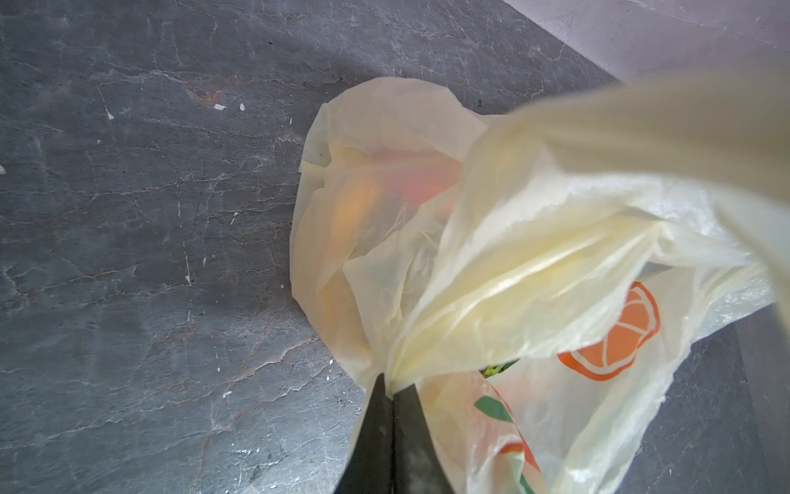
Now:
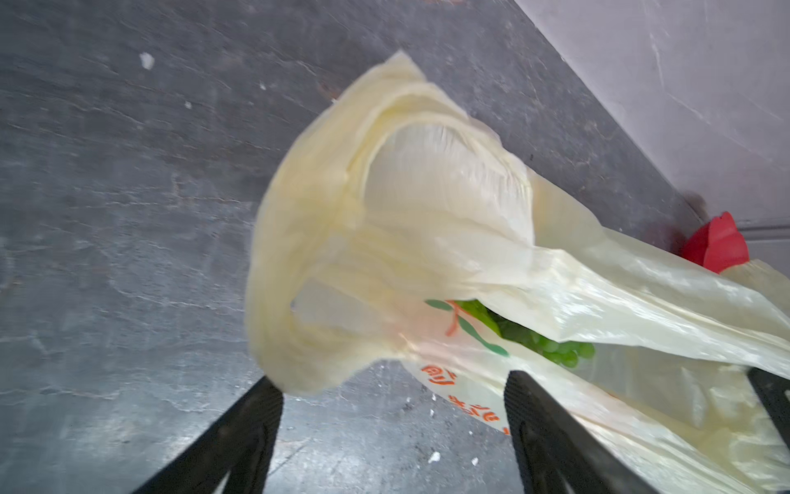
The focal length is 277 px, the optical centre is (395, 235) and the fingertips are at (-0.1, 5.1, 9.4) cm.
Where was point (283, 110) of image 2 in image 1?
[149, 137]
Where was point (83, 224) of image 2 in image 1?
out of view
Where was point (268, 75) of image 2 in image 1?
[114, 99]
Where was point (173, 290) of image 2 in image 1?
[47, 420]
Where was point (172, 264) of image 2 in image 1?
[37, 386]
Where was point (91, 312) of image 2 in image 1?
out of view
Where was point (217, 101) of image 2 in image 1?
[45, 152]
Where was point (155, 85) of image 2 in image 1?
out of view
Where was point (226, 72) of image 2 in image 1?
[49, 112]
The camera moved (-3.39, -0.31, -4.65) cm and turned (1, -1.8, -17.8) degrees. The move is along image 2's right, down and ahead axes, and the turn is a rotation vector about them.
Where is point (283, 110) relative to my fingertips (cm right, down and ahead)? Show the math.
Same point in image 1: (149, 137)
Lens distortion: small
Corrected for the turn = (149, 137) rotated by (-1, 1.8, 17.8) degrees = (205, 78)
Parallax in x = 205 - 283 = -78 px
Pixels from centre = 205 - 395 = -190 px
Depth = (focal length * move right - pixels from centre * move ahead) / parallax = (277 * (-3.39) - (-190) * (-4.65)) / (-78) = (-939.03 - 883.5) / (-78) = -1822.53 / (-78) = 23.4 cm
Right of the camera: about -9.4 cm
Down from the camera: about -9.8 cm
From the fingertips = (right, down, depth) - fingertips = (-9.4, -9.8, 23.4) - (-0.1, 5.1, 9.4) = (-9.3, -14.9, 14.0) cm
Between the fingers? no
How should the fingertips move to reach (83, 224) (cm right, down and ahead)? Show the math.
Same point in image 1: out of view, so can't triangulate
Estimated depth: about 16.9 cm
Right of the camera = (x - centre x) * depth / focal length = (83 - 395) * 16.9 / 277 = -19.0 cm
Down from the camera = (y - centre y) * depth / focal length = (224 - 235) * 16.9 / 277 = -0.7 cm
From the fingertips = (right, down, depth) - fingertips = (-19.0, -0.7, 16.9) - (-0.1, 5.1, 9.4) = (-18.9, -5.8, 7.5) cm
Between the fingers? no
